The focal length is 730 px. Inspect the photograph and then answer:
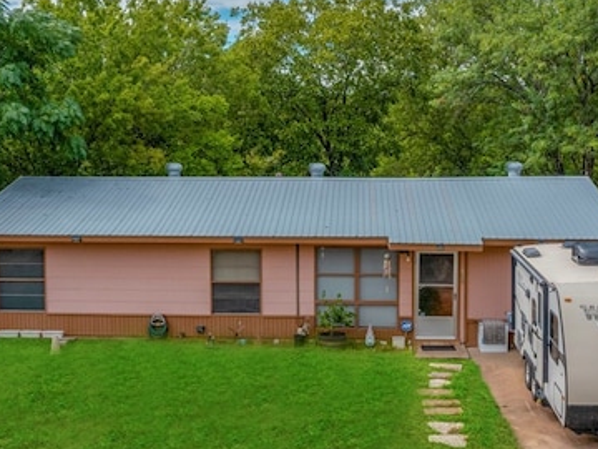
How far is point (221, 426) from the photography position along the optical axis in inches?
404

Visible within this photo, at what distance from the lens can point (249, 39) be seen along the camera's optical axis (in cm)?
3036

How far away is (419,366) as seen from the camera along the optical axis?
1335 cm

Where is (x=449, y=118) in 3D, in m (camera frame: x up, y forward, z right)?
(4.06, 27.83, 5.78)

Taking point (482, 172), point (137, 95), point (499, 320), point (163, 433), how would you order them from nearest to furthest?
point (163, 433) → point (499, 320) → point (137, 95) → point (482, 172)

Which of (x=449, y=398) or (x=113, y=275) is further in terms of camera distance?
(x=113, y=275)

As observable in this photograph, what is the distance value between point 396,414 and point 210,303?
591cm

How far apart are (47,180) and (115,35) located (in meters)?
6.59

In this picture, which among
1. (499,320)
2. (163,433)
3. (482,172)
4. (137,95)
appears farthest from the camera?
(482,172)

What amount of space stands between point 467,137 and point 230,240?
1601 cm

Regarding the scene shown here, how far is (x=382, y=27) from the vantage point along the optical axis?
29274 mm

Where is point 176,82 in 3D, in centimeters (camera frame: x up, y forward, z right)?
(467, 2375, -401)

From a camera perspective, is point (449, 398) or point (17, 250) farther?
point (17, 250)

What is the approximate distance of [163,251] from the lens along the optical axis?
610 inches

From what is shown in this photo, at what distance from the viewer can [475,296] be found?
1483 cm

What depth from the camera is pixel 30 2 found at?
23.9 meters

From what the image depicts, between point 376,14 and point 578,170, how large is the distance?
1040 cm

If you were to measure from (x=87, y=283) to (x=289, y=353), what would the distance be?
15.7 feet

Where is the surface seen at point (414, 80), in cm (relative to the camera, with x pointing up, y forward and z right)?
(590, 2968, 474)

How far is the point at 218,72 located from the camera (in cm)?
2734

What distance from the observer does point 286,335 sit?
15.3 m

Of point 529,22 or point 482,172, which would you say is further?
point 482,172

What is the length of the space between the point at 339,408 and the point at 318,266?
4.72 meters
